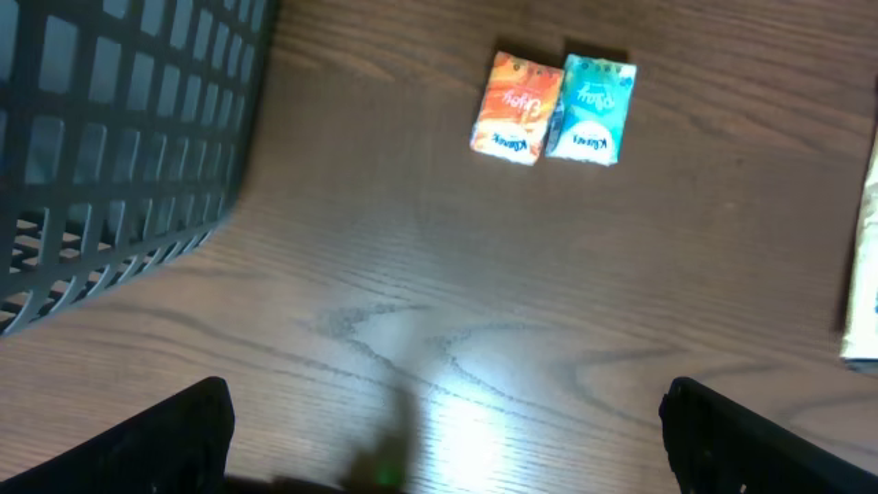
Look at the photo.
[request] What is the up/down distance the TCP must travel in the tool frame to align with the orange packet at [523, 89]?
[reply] Up 1.3 inches
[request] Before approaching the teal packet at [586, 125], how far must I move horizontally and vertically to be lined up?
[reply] Right 4.1 inches; up 0.4 inches
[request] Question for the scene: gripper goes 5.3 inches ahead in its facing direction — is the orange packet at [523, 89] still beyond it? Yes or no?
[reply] Yes
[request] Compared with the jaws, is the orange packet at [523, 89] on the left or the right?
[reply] Right
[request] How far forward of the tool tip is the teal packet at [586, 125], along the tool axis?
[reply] 10.3 inches
